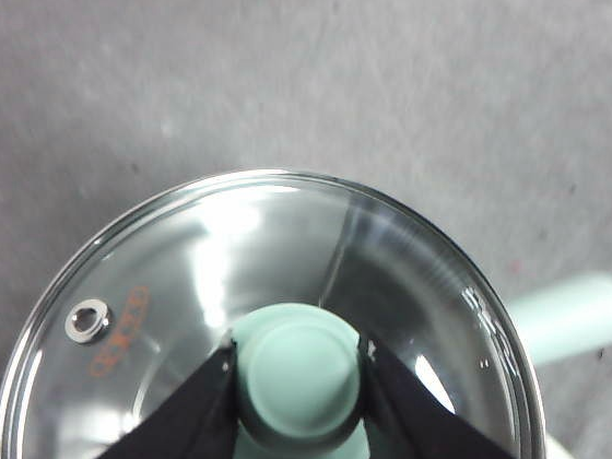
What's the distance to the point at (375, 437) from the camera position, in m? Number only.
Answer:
0.103
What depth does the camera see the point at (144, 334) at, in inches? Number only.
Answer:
6.4
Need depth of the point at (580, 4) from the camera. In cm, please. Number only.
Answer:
47.8
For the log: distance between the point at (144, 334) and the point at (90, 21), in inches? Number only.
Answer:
12.8
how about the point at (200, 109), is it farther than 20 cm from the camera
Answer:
yes
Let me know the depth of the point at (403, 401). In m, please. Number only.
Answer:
0.088
